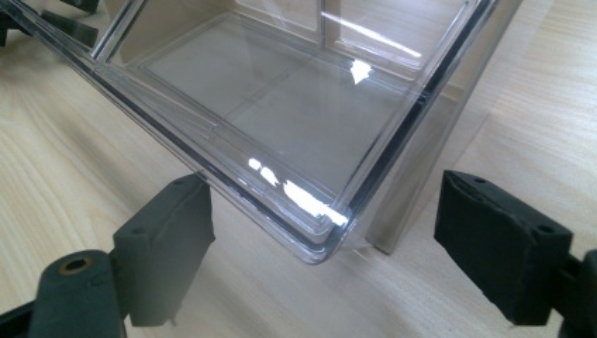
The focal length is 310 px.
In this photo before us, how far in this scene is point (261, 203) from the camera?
8.3 cm

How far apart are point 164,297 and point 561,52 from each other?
12.21 inches

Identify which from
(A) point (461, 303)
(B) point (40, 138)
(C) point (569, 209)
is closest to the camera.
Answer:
(A) point (461, 303)

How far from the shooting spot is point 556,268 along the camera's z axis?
0.065m

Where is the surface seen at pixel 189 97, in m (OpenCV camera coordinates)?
(-0.085, -0.055, 0.239)

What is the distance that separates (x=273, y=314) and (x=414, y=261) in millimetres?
73

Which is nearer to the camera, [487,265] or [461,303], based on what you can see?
[487,265]

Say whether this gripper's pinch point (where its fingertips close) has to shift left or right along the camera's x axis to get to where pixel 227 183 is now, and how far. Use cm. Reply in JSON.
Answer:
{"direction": "left", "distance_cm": 3.0}

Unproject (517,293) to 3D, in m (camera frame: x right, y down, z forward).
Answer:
(0.049, 0.028, 0.068)

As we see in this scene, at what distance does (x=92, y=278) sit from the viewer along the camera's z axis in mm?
57

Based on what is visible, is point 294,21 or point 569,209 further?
point 294,21

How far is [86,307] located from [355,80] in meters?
0.218

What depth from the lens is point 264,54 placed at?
0.263 m

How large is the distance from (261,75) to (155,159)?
0.105 meters

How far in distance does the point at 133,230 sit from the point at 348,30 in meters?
0.259

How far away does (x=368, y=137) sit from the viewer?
0.656ft

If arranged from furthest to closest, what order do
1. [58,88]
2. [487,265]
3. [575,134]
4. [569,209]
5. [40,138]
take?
[58,88]
[40,138]
[575,134]
[569,209]
[487,265]

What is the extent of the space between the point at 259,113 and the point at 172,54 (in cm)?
12.1

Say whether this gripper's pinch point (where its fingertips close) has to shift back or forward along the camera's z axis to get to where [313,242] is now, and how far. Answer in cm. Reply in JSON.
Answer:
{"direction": "back", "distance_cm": 3.9}

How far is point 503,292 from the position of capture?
0.072 meters

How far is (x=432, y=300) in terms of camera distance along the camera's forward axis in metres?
0.139

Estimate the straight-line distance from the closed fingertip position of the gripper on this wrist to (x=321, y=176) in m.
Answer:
0.073

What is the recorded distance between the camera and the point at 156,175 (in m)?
0.197

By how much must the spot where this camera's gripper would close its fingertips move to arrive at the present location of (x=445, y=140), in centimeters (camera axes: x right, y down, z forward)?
(4.3, -1.6, -0.6)

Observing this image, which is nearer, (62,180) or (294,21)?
(62,180)

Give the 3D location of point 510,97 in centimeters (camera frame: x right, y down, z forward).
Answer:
(14.7, -4.9, 21.1)

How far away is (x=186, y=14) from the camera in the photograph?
0.952 feet
